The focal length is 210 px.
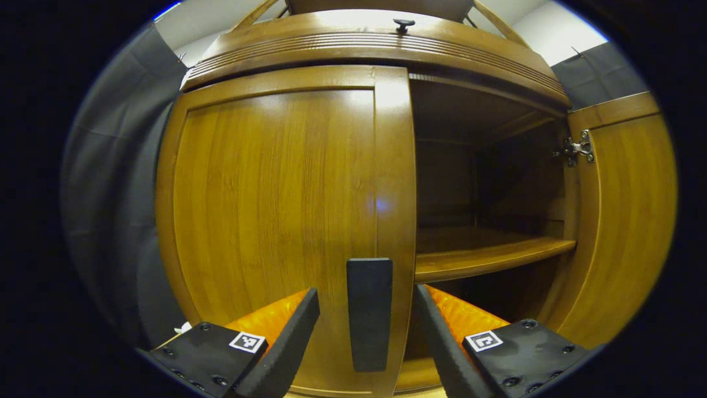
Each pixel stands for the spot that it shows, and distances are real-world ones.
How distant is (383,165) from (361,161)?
0.060 ft

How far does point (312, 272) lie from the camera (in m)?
0.17

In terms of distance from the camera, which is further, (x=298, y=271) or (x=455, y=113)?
(x=455, y=113)

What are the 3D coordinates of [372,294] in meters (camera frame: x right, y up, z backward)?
(0.012, -0.078, -0.132)

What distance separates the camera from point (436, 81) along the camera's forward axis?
17.5cm

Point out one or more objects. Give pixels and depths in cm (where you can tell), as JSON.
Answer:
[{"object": "dark upright handle", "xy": [368, 313], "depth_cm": 13.2}, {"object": "small knob", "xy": [403, 24]}, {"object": "wooden shoe cabinet", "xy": [367, 39]}, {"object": "shelf", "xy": [491, 254], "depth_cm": 20.2}]

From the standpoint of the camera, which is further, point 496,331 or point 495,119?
point 495,119

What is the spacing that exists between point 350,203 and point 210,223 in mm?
138

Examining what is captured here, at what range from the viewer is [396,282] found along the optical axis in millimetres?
164

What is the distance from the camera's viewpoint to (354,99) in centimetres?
16.6

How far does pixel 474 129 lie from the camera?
34.3 centimetres

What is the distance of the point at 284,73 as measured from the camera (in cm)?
16.4

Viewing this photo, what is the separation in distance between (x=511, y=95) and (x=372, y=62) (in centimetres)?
17.8

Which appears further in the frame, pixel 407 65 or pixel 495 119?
pixel 495 119

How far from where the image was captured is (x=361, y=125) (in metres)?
0.17

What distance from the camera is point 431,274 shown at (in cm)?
17.0

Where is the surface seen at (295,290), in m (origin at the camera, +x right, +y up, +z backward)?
(-0.054, -0.094, -0.165)

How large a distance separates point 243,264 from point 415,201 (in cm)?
16.8
